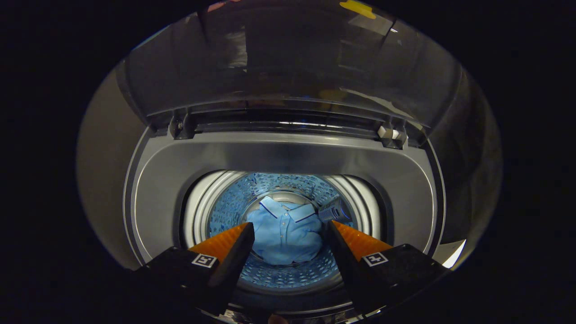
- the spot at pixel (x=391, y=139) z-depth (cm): 13
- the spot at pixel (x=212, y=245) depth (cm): 9
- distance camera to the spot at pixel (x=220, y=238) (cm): 11
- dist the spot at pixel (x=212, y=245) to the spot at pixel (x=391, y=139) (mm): 207
